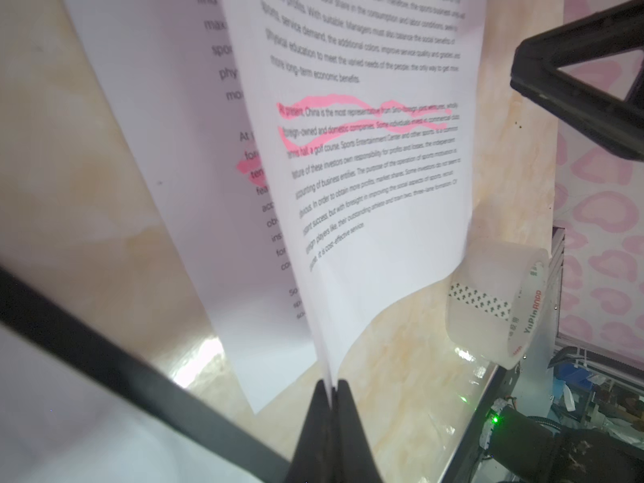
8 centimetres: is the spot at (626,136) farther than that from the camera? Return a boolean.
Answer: True
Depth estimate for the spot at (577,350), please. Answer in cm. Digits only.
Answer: 55.7
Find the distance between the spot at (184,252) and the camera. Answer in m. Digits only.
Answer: 0.095
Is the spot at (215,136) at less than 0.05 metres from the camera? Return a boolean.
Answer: False
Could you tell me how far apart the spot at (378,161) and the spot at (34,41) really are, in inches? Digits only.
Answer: 5.0
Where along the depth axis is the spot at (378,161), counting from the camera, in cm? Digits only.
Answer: 14.5
